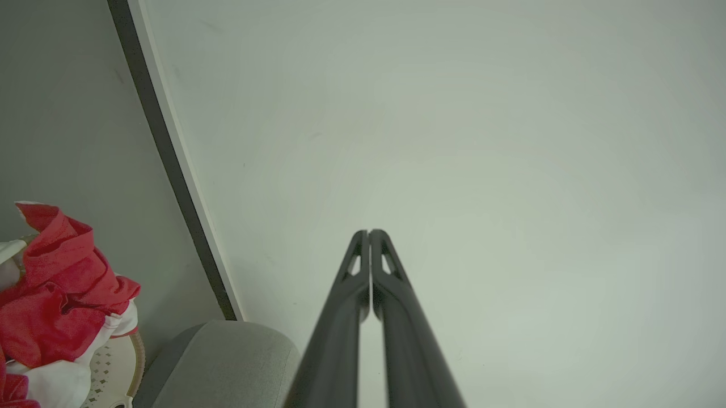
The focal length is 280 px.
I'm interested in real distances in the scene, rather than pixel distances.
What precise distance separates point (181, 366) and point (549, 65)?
0.987 meters

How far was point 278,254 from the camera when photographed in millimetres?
790

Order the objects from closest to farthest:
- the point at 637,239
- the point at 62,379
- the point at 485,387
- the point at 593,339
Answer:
1. the point at 62,379
2. the point at 637,239
3. the point at 593,339
4. the point at 485,387

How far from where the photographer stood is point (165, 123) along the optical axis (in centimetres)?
59.8

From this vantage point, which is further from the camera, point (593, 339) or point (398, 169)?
point (593, 339)

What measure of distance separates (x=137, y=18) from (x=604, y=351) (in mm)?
1645

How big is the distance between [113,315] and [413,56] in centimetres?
65.8

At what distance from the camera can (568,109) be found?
1.885 ft

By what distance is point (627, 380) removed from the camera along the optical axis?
41.33 inches

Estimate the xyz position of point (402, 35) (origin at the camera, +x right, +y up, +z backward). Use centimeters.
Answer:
(7.3, 34.0, -51.6)

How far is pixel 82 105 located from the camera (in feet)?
1.484

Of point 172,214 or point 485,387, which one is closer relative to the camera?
point 172,214

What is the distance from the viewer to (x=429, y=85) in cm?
56.0

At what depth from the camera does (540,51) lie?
0.521 meters

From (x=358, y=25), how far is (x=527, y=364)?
1222 millimetres

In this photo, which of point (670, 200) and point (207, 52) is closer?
point (207, 52)

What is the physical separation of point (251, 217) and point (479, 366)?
0.977m

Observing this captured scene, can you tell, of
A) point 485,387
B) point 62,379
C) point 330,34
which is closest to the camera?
point 62,379

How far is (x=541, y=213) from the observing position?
0.703 metres

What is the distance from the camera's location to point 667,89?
54.2 centimetres

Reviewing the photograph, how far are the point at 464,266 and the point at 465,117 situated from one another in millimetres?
419

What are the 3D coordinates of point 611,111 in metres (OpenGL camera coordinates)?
(0.530, 0.223, -0.572)

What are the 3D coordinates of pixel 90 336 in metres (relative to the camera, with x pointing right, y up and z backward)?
(-0.369, -0.165, -0.352)
